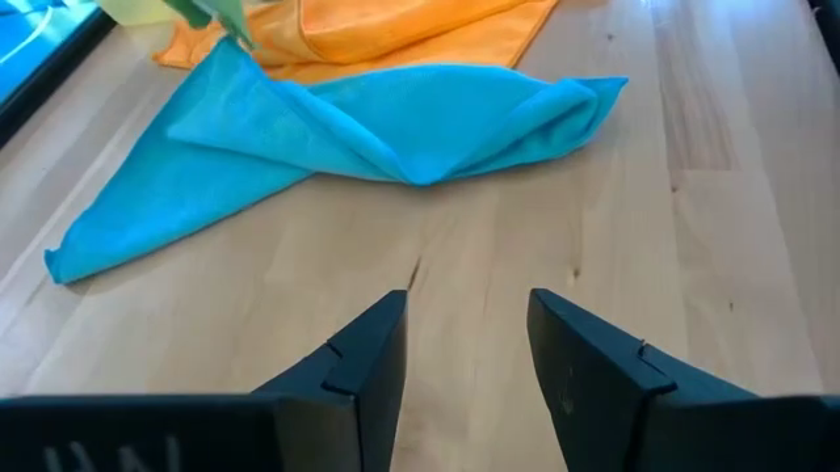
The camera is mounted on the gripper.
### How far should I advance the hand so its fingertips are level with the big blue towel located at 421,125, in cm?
19.4cm

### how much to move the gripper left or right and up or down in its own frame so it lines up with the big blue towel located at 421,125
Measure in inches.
left: 0.5in, then up: 1.2in

